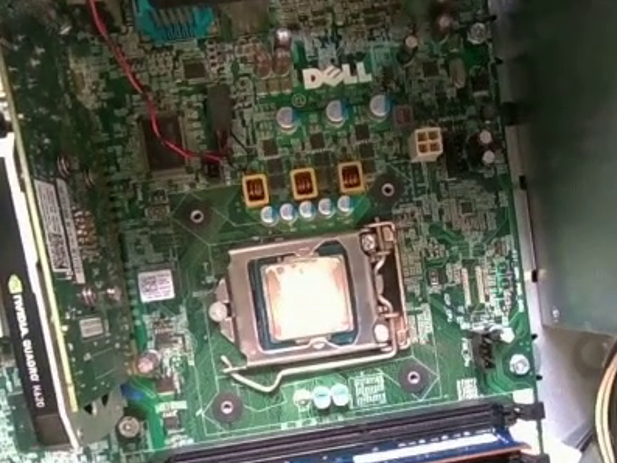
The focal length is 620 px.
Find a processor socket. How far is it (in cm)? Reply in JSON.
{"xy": [299, 302], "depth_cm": 23.6}
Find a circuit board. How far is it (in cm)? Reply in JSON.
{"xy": [151, 236], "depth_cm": 23.7}
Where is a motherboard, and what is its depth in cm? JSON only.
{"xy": [223, 226], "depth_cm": 23.7}
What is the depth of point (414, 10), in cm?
23.6
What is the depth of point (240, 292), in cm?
23.5
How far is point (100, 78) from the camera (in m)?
0.232
